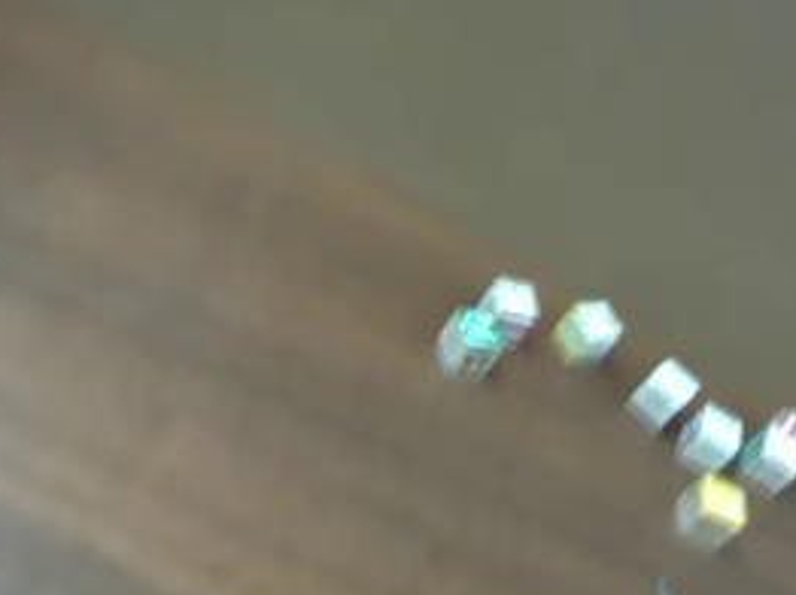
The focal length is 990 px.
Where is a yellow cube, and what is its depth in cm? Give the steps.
Pixel: (712, 508)
Opposite edges: (685, 538), (736, 487)
Size in pixels = √((736 - 685)² + (538 - 487)²) = 72 px
Real size ≈ 4.7 cm
Depth = focal length × real size / size in pixels = 990 × 4.7 / 72 = 64.6 cm
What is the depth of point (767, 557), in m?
0.65
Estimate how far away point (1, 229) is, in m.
0.59
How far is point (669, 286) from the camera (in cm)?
75.2
